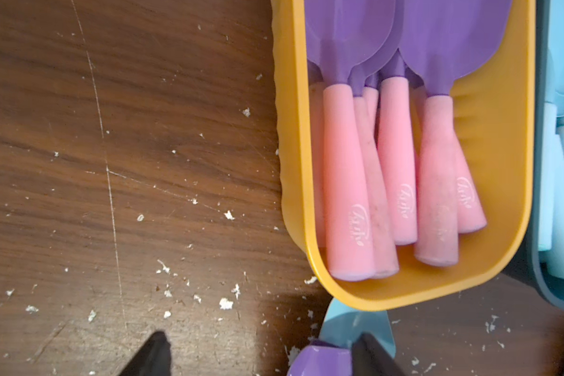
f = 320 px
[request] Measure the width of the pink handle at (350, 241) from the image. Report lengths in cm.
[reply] The pink handle at (350, 241) measures 2.5 centimeters across.
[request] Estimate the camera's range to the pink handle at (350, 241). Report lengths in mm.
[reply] The camera sees the pink handle at (350, 241) at a depth of 179 millimeters.
